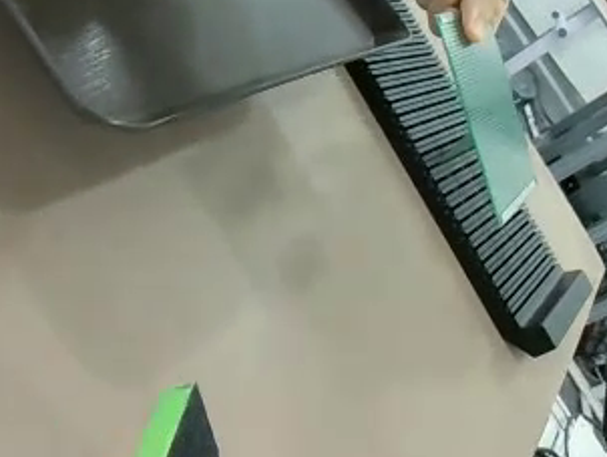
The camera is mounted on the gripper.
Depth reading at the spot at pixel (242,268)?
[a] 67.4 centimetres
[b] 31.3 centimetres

a

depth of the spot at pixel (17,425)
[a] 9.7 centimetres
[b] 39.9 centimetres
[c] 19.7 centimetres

b

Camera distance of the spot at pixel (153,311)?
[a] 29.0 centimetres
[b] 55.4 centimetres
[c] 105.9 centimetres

b

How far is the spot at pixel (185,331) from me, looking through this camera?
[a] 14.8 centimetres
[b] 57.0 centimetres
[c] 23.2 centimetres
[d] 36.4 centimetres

b

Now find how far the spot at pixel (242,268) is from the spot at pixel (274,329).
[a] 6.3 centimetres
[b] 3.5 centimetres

a

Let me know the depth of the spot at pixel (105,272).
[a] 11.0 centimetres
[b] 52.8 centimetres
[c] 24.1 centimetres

b

